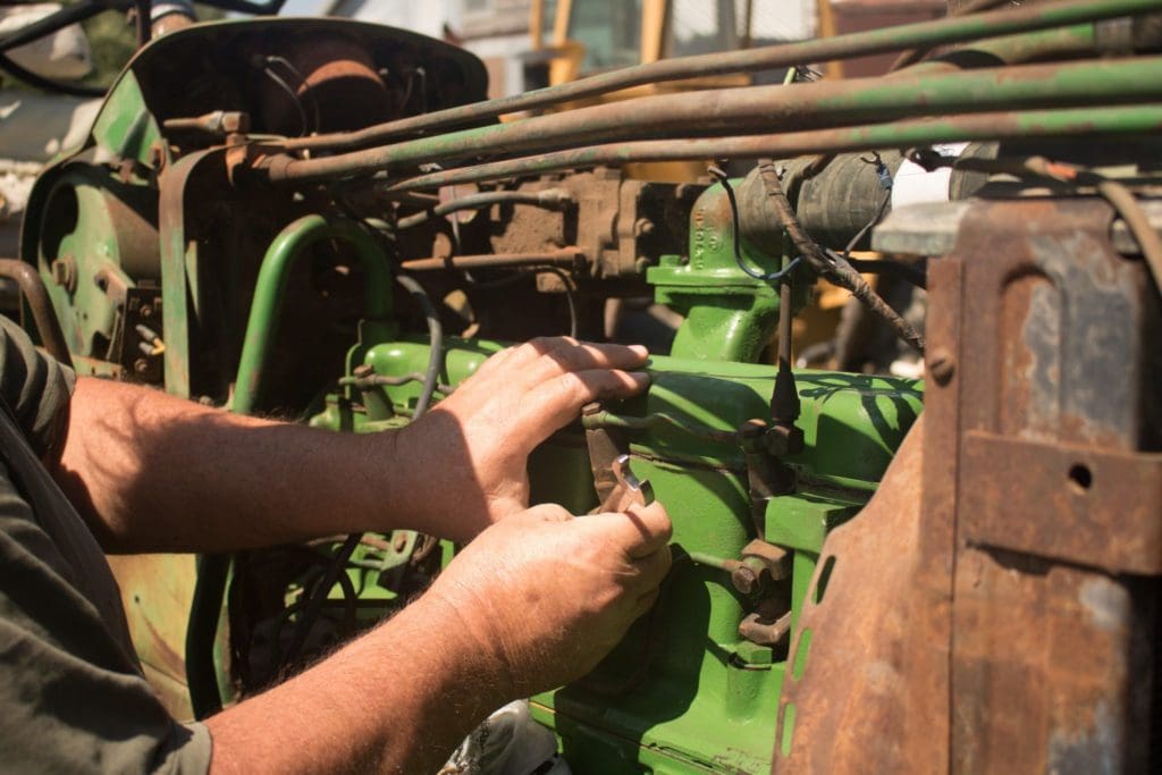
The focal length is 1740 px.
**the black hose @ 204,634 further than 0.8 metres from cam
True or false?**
True

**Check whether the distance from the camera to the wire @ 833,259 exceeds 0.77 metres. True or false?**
True

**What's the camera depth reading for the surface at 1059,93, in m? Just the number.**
0.94

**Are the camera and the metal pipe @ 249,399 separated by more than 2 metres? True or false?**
False

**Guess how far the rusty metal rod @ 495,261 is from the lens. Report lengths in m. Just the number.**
1.54

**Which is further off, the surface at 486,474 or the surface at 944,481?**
surface at 486,474

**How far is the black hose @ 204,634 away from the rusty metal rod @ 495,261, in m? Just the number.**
0.43

